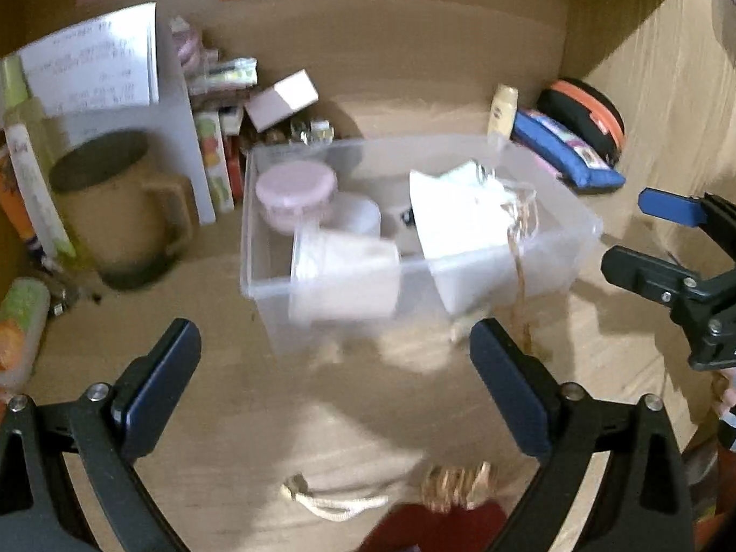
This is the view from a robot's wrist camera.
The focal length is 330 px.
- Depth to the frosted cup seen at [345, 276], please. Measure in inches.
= 6.5
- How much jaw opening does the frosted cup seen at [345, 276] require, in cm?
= 6.0
